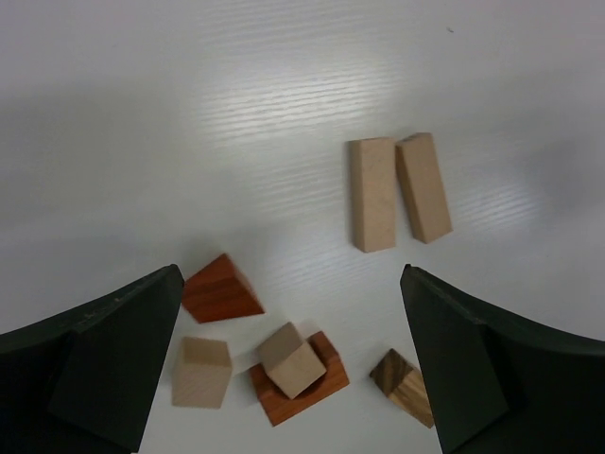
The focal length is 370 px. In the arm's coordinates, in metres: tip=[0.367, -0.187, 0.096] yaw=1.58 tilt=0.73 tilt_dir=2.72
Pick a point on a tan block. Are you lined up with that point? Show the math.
Tan block: at (290, 363)
Spot straight below the gripper: (244, 228)
Offset right in the picture ≈ 0.020 m
Offset up in the picture ≈ -0.085 m
Picture right, in the arm's axes = (cos(yaw), sin(yaw)) = (cos(1.58), sin(1.58)) = (-0.009, 1.000)
Picture up, in the arm's axes = (-sin(yaw), cos(yaw)) = (-1.000, -0.009)
Move = offset right × picture right + offset up × picture up = 0.020 × (-0.009, 1.000) + (-0.085) × (-1.000, -0.009) = (0.085, 0.021) m
Goal = tip + move = (0.367, -0.187) + (0.085, 0.021) = (0.452, -0.166) m
Distance to move = √(0.085² + 0.021²) = 0.088 m
Lined up (within 0.02 m)? 0.088 ≥ 0.02, so no
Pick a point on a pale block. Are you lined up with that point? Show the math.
Pale block: at (372, 155)
Spot straight below the gripper: (244, 228)
Offset right in the picture ≈ 0.080 m
Offset up in the picture ≈ 0.043 m
Picture right, in the arm's axes = (cos(yaw), sin(yaw)) = (cos(1.58), sin(1.58)) = (-0.009, 1.000)
Picture up, in the arm's axes = (-sin(yaw), cos(yaw)) = (-1.000, -0.009)
Move = offset right × picture right + offset up × picture up = 0.080 × (-0.009, 1.000) + 0.043 × (-1.000, -0.009) = (-0.044, 0.080) m
Goal = tip + move = (0.367, -0.187) + (-0.044, 0.080) = (0.323, -0.107) m
Distance to move = √((-0.044)² + 0.080²) = 0.091 m
Lined up (within 0.02 m)? 0.091 ≥ 0.02, so no
